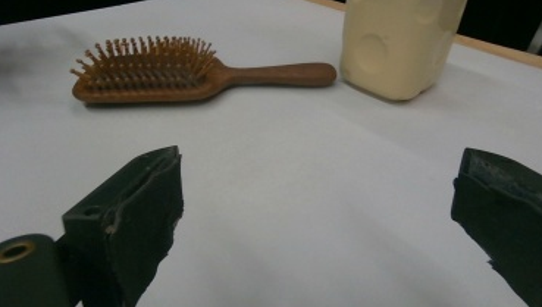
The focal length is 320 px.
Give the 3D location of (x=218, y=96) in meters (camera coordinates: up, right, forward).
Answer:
(0.054, -0.049, 0.300)

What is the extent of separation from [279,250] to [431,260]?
0.267ft

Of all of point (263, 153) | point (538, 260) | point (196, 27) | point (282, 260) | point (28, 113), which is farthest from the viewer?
point (196, 27)

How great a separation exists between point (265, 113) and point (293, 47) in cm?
14.7

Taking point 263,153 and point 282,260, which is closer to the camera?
point 282,260

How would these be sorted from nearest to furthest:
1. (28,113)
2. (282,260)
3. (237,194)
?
(282,260) → (237,194) → (28,113)

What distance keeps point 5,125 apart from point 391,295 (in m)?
0.32

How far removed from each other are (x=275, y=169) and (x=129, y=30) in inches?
13.25

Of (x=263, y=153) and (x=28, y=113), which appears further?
(x=28, y=113)

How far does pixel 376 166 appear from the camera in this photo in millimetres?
224

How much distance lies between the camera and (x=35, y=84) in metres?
0.32

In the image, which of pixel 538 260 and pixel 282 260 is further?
pixel 282 260

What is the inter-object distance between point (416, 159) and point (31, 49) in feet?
1.45

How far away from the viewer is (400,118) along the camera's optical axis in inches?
10.59

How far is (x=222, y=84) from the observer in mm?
295

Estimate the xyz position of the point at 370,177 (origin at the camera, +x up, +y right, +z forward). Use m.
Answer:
(-0.016, 0.069, 0.217)

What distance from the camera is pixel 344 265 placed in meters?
0.17

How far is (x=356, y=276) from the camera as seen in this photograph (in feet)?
0.54

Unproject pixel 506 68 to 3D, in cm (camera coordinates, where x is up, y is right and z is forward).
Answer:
(9.6, 26.4, 34.3)

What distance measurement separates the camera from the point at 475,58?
36.3 centimetres

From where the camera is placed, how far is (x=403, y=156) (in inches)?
9.13

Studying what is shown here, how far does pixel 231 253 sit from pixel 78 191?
0.371ft

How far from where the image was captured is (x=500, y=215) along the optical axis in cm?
7.3
